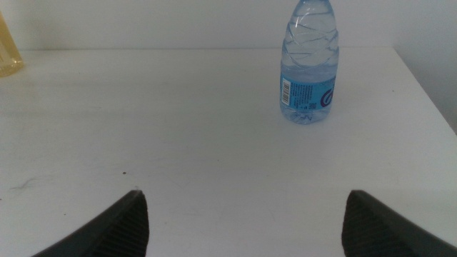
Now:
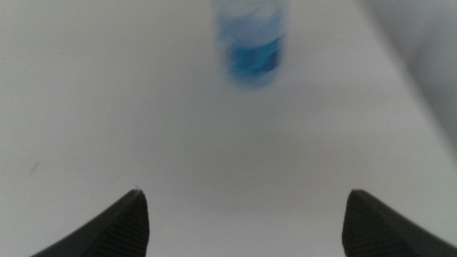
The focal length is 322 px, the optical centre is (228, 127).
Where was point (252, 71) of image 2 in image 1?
[309, 104]
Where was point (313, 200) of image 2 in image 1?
hidden
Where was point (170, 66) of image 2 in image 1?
[238, 105]
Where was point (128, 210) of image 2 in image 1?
on the gripper
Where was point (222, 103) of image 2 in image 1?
[282, 132]
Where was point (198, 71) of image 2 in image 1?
[261, 109]
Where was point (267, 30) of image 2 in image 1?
[322, 68]
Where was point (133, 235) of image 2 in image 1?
on the gripper
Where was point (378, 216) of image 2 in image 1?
on the gripper
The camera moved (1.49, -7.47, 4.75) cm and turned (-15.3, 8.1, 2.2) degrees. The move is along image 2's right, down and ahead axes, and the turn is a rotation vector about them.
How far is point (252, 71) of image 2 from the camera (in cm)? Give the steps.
In image 1: (309, 104)
Lens distortion: small
Without the rotation = (309, 104) rotated by (15.3, -8.1, -2.2) degrees = (262, 13)
Parallax in y = 13 − 71 = -58 px
Pixels from centre = 13 − 127 = -114 px
Depth = (focal length × move down − pixels from centre × move ahead) ÷ parallax = (322 × (-7.47) − (-114) × 4.75) ÷ (-58) = (-2405.34 − (-541.5)) ÷ (-58) = -1863.84 ÷ (-58) = 32.1 cm
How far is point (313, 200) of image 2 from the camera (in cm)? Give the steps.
In image 1: hidden, so can't triangulate
Estimated depth ≈ 27.3 cm
